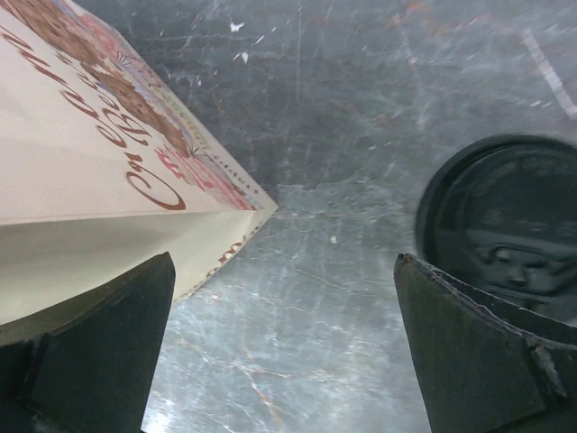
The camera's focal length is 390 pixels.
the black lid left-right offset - right 103mm
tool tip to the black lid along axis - 20mm
